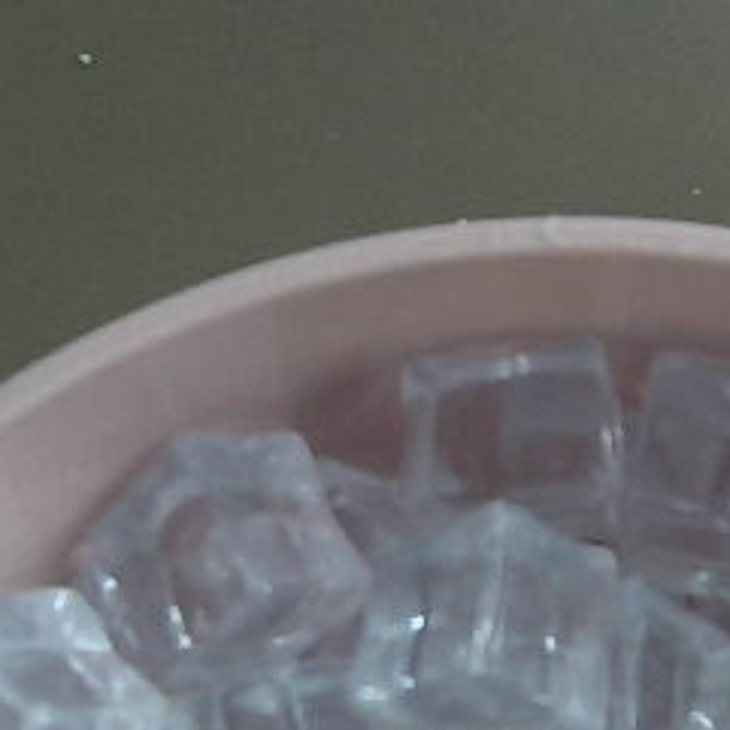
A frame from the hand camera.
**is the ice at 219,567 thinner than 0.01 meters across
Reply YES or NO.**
NO

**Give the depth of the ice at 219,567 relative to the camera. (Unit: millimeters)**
164 millimeters

